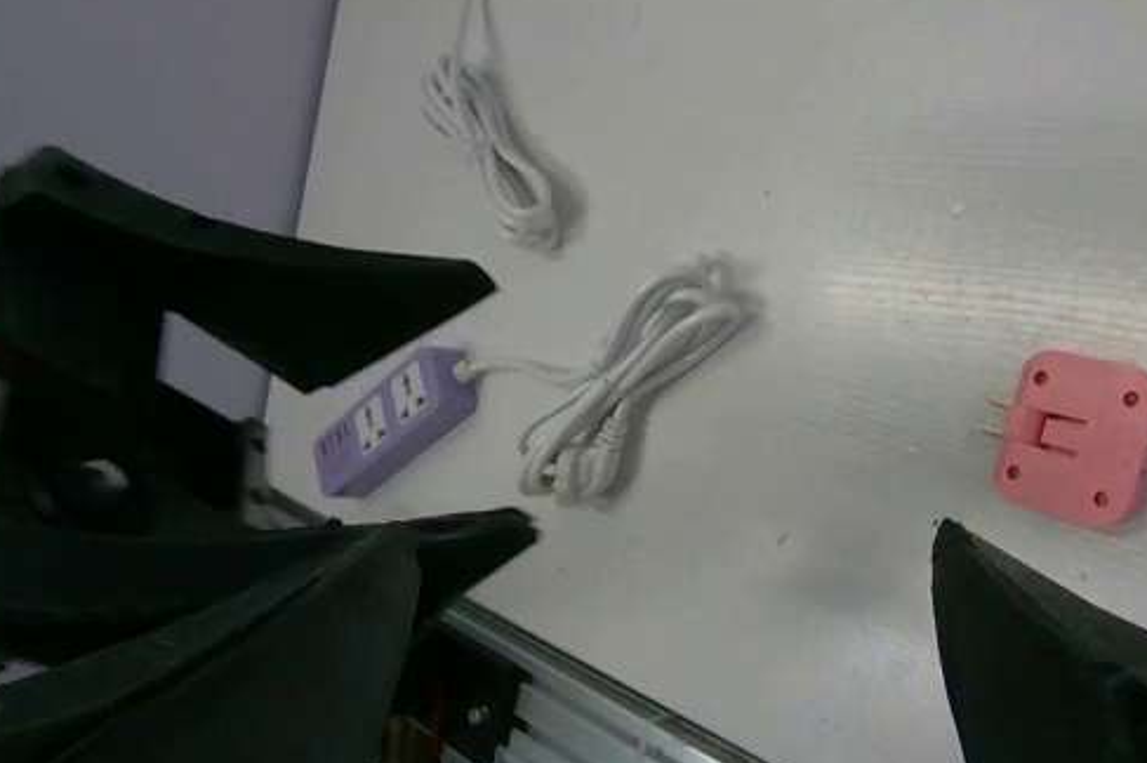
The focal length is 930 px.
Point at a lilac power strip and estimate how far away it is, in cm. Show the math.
Pixel: (418, 401)
Opposite edges: (370, 393), (418, 454)
Size in the image = sqrt((418 - 370)**2 + (454 - 393)**2) = 78 px
Physical size ~ 5.6 cm
Distance = focal length * physical size / size in the image = 930 * 5.6 / 78 = 66.8 cm
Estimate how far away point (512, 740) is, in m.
0.579
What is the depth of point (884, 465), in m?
0.431
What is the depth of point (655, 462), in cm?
52.1
